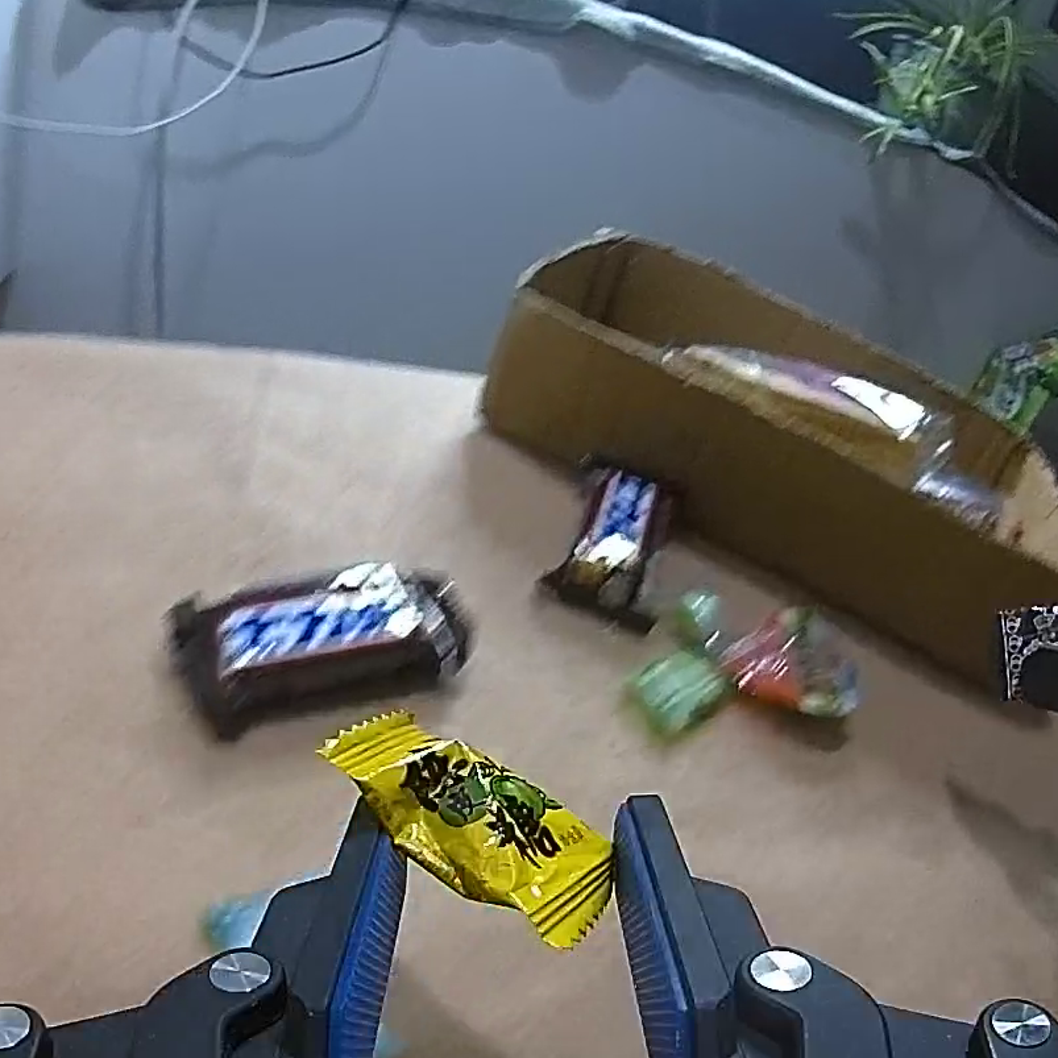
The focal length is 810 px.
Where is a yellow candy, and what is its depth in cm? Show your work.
Pixel: (485, 830)
Edges: (432, 873), (503, 767)
Size in pixels = √((503 - 432)² + (873 - 767)²) = 128 px
Real size ≈ 1.8 cm
Distance = focal length × real size / size in pixels = 810 × 1.8 / 128 = 11.4 cm
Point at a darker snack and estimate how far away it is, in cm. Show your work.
Pixel: (382, 629)
Edges: (304, 578), (336, 698)
Size in pixels = √((336 - 304)² + (698 - 578)²) = 124 px
Real size ≈ 3.2 cm
Distance = focal length × real size / size in pixels = 810 × 3.2 / 124 = 20.9 cm
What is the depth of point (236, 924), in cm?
15.2
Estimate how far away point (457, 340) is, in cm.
75.7
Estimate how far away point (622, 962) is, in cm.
17.3
